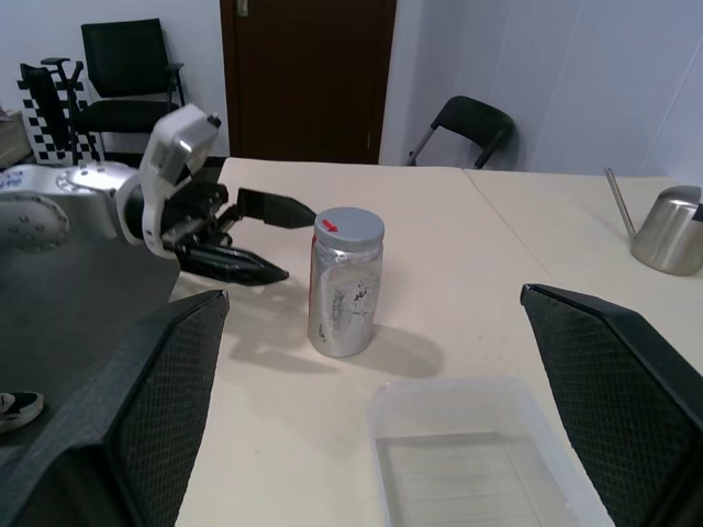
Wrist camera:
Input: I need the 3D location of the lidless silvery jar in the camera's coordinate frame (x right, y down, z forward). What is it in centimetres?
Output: 0.3, -1.5, 29.7
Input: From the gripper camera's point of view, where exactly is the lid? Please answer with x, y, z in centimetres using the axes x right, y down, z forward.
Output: 4.5, 2.1, 6.8
